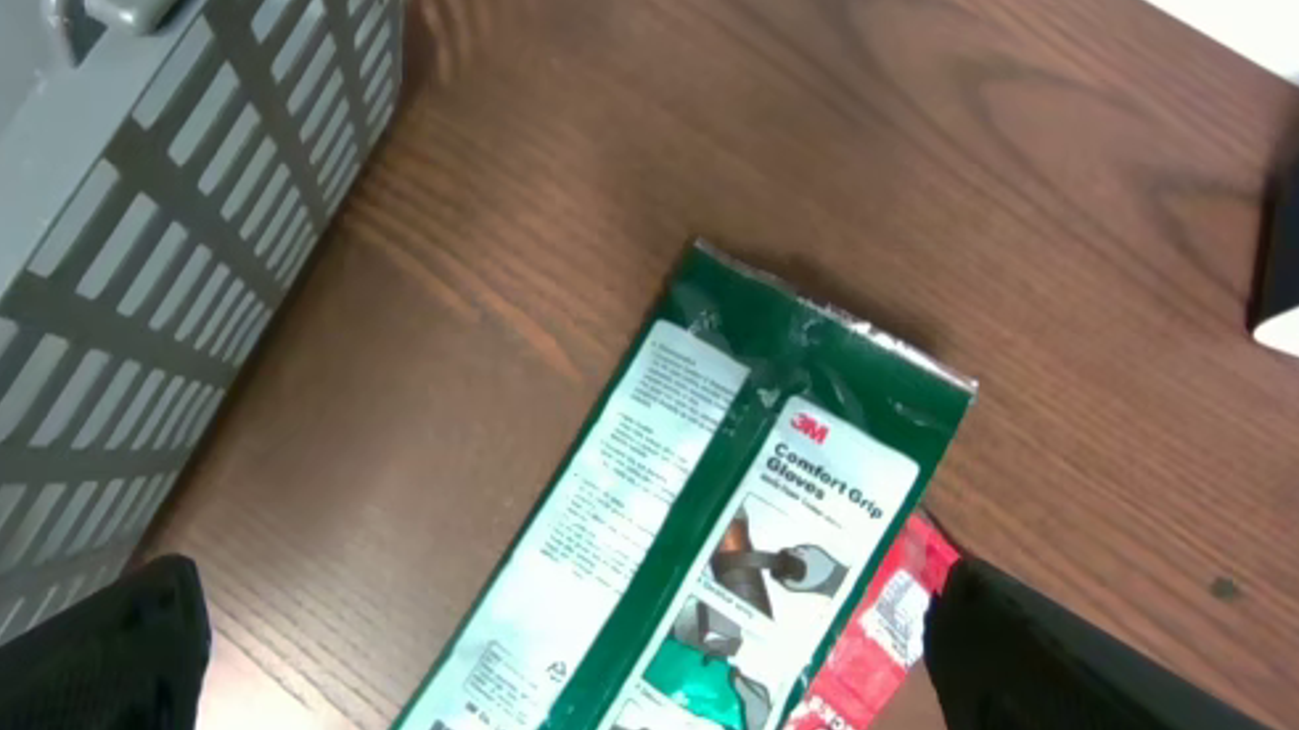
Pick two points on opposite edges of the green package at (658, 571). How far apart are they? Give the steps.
True size ≈ 13.3 cm
Endpoints: (540, 498), (814, 667)
Size in the image = √((814 − 540)² + (667 − 498)²) = 322 px
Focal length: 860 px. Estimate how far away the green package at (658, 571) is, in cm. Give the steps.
Depth = focal length × true size ÷ size in the image = 860 × 13.3 ÷ 322 = 35.5 cm
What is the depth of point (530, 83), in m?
0.438
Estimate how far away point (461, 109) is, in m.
0.432
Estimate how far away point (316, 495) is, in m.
0.388
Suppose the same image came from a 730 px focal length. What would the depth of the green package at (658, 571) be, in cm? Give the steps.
Depth = focal length × true size ÷ size in the image = 730 × 13.3 ÷ 322 = 30.2 cm
